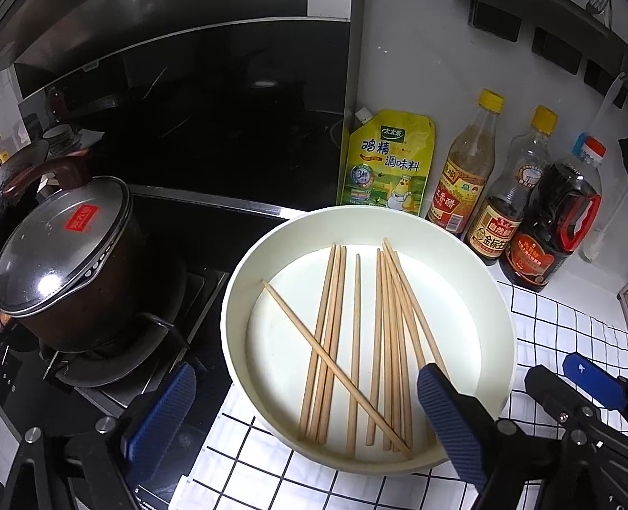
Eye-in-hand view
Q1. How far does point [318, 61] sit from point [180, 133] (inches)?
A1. About 10 inches apart.

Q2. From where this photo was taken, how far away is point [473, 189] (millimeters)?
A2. 336 millimeters or so.

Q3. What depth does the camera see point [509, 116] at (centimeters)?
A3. Roughly 30 centimeters.

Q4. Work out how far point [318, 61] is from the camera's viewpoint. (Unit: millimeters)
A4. Maybe 281 millimeters.

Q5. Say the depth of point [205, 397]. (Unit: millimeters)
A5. Roughly 261 millimeters.

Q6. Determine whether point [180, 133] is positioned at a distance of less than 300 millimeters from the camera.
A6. No

